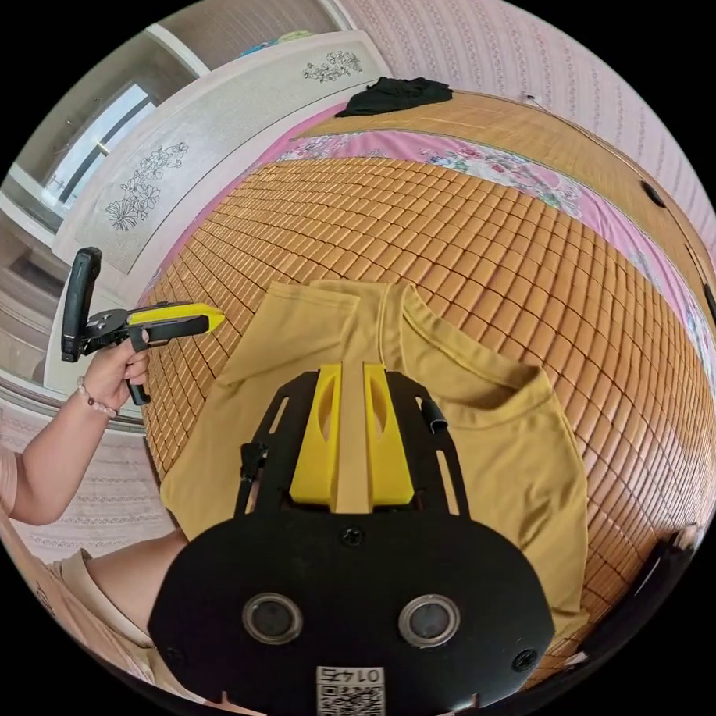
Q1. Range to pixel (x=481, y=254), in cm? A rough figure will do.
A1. Depth: 29 centimeters.

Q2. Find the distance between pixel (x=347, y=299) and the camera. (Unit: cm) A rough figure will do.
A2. 33 centimeters.

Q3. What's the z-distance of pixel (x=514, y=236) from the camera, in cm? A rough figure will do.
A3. I'd say 29 centimeters.

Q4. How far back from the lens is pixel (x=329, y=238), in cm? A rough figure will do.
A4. Maybe 40 centimeters.

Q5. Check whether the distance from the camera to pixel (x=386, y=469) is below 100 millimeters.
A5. yep

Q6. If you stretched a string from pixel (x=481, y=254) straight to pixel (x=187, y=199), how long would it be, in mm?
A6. Approximately 1192 millimeters.

